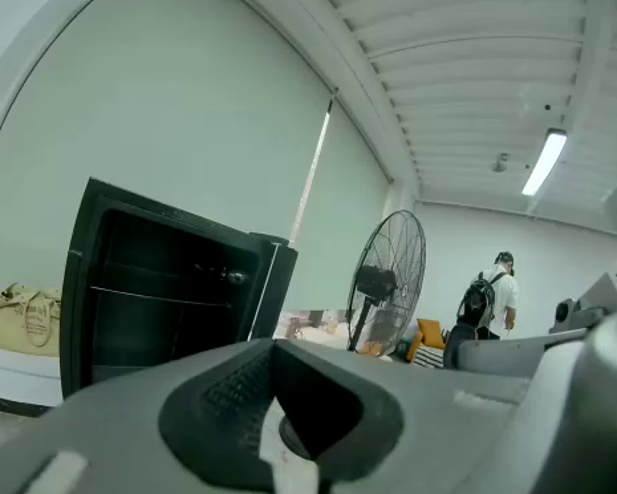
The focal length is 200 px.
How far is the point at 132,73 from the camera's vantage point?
44.3 cm

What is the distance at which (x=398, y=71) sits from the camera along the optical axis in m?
1.298

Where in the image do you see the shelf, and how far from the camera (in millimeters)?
(159, 295), 474 millimeters

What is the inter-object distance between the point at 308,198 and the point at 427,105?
4.952 ft

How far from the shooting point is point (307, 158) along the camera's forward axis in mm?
1324

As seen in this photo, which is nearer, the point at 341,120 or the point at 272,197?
the point at 272,197

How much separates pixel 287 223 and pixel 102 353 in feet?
3.720

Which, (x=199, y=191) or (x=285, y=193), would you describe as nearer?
(x=199, y=191)

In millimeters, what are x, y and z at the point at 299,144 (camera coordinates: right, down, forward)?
(-44, -684, 1243)

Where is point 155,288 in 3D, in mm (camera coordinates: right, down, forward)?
(-428, 127, 463)

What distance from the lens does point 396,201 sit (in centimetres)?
257.1

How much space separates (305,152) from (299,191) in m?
0.288

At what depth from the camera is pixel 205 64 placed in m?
0.666

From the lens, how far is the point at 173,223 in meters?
0.253

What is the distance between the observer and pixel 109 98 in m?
0.412

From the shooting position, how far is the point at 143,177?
0.600 m

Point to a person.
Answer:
(492, 298)

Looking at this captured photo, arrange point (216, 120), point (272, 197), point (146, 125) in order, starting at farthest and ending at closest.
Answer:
point (272, 197), point (216, 120), point (146, 125)

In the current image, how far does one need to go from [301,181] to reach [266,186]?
318 millimetres
